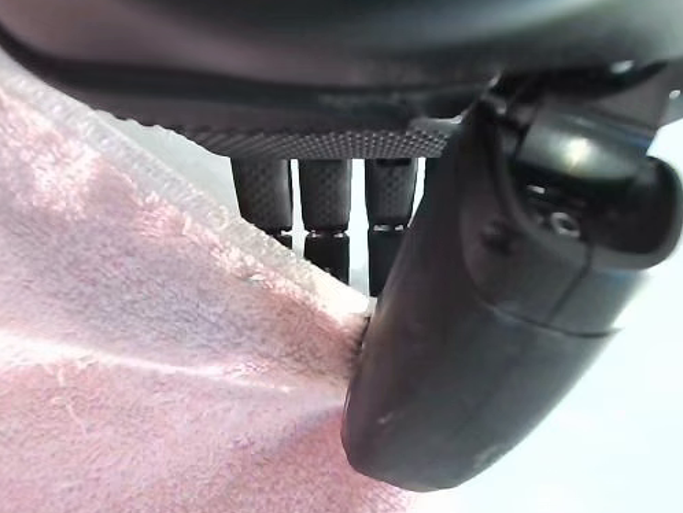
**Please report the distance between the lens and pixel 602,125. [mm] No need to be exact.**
54

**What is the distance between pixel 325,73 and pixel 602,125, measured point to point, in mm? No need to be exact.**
37

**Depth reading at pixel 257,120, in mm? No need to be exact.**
62

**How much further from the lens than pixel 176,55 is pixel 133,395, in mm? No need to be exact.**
62

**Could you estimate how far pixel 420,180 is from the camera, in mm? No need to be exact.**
121

